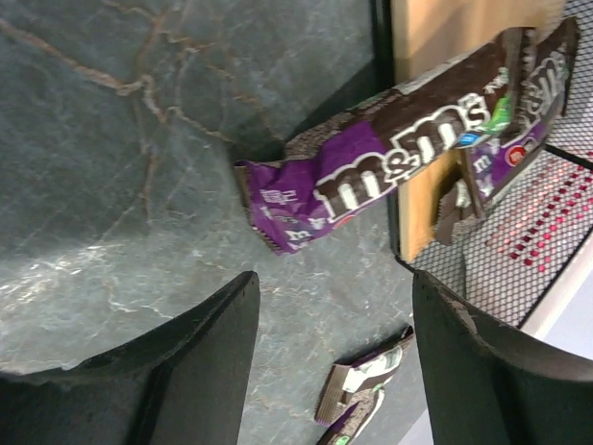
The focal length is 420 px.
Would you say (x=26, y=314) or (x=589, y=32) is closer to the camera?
(x=26, y=314)

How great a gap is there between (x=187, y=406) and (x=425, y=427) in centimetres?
95.7

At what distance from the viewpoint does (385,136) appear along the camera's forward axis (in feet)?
0.479

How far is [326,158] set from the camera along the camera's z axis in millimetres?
148

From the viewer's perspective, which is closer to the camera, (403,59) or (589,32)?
(403,59)

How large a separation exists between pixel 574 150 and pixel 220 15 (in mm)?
421

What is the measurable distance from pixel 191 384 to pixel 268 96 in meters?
0.098

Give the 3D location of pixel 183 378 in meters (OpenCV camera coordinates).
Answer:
(-0.020, 0.028, 0.076)

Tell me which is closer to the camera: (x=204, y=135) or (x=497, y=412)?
(x=497, y=412)

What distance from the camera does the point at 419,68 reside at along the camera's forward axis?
168mm

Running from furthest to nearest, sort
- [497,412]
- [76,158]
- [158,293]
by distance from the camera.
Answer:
[158,293] → [76,158] → [497,412]

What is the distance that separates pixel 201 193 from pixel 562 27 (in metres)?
0.231

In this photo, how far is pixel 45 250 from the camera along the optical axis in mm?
121

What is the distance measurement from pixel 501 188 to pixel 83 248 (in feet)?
0.756

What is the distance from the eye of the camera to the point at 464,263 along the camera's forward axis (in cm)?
43.0

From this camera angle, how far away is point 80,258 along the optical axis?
0.129 meters

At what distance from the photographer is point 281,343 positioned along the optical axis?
0.246 m

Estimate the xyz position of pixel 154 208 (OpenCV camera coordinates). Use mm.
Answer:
(-45, -5, 137)

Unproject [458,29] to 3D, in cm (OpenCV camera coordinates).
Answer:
(7.0, -8.3, 17.1)

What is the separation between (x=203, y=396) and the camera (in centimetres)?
8.7

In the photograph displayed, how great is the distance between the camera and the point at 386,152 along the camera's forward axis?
147 millimetres

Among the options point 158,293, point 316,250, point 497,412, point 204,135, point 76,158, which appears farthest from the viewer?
point 316,250
